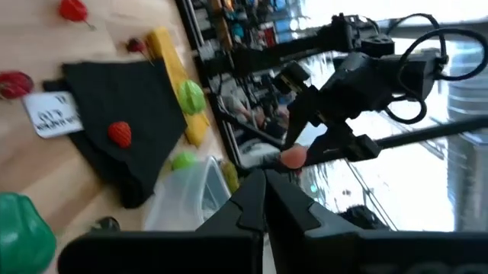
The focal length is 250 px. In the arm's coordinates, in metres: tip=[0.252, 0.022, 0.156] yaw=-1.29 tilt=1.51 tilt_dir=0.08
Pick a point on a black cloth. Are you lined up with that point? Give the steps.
Black cloth: at (123, 91)
Going straight down, the gripper lands at: (11, 237)
Error right in the picture ≈ -0.008 m, ignoring height (the point only appears right of the landing spot because of the viewpoint)
Error up in the picture ≈ 0.216 m
Picture right, in the arm's axes = (cos(yaw), sin(yaw)) = (cos(-1.29), sin(-1.29)) = (0.277, -0.961)
Picture up, in the arm's axes = (-sin(yaw), cos(yaw)) = (0.961, 0.277)
Move = error right * picture right + error up * picture up = -0.008 * (0.277, -0.961) + 0.216 * (0.961, 0.277) = (0.205, 0.068) m
Target = tip + move = (0.252, 0.022) + (0.205, 0.068) = (0.457, 0.090) m
Length of the move = sqrt(0.205^2 + 0.068^2) = 0.216 m
Lined up (within 0.02 m)? 0.216 >= 0.02, so no
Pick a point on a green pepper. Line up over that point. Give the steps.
Green pepper: at (27, 239)
Going straight down, the gripper lands at: (11, 237)
Error right in the picture ≈ 0.007 m
Error up in the picture ≈ 0.003 m
Picture right, in the arm's axes = (cos(yaw), sin(yaw)) = (cos(-1.29), sin(-1.29)) = (0.277, -0.961)
Picture up, in the arm's axes = (-sin(yaw), cos(yaw)) = (0.961, 0.277)
Move = error right * picture right + error up * picture up = 0.007 * (0.277, -0.961) + 0.003 * (0.961, 0.277) = (0.005, -0.006) m
Target = tip + move = (0.252, 0.022) + (0.005, -0.006) = (0.257, 0.016) m
Length of the move = sqrt(0.005^2 + (-0.006)^2) = 0.008 m
Lined up before the move (within 0.02 m)? 0.008 < 0.02, so yes
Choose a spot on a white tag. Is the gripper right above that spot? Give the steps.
White tag: at (49, 106)
Going straight down, the gripper lands at: (11, 237)
Error right in the picture ≈ -0.038 m, ignoring height (the point only appears right of the landing spot because of the viewpoint)
Error up in the picture ≈ 0.111 m
Picture right, in the arm's axes = (cos(yaw), sin(yaw)) = (cos(-1.29), sin(-1.29)) = (0.277, -0.961)
Picture up, in the arm's axes = (-sin(yaw), cos(yaw)) = (0.961, 0.277)
Move = error right * picture right + error up * picture up = -0.038 * (0.277, -0.961) + 0.111 * (0.961, 0.277) = (0.096, 0.067) m
Target = tip + move = (0.252, 0.022) + (0.096, 0.067) = (0.348, 0.089) m
Length of the move = sqrt(0.096^2 + 0.067^2) = 0.117 m
Lined up (within 0.02 m)? 0.117 >= 0.02, so no
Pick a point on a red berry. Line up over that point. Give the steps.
Red berry: at (119, 129)
Going straight down, the gripper lands at: (11, 237)
Error right in the picture ≈ 0.015 m
Error up in the picture ≈ 0.154 m
Picture right, in the arm's axes = (cos(yaw), sin(yaw)) = (cos(-1.29), sin(-1.29)) = (0.277, -0.961)
Picture up, in the arm's axes = (-sin(yaw), cos(yaw)) = (0.961, 0.277)
Move = error right * picture right + error up * picture up = 0.015 * (0.277, -0.961) + 0.154 * (0.961, 0.277) = (0.152, 0.028) m
Target = tip + move = (0.252, 0.022) + (0.152, 0.028) = (0.404, 0.050) m
Length of the move = sqrt(0.152^2 + 0.028^2) = 0.155 m
Lined up before the move (within 0.02 m)? 0.155 >= 0.02, so no
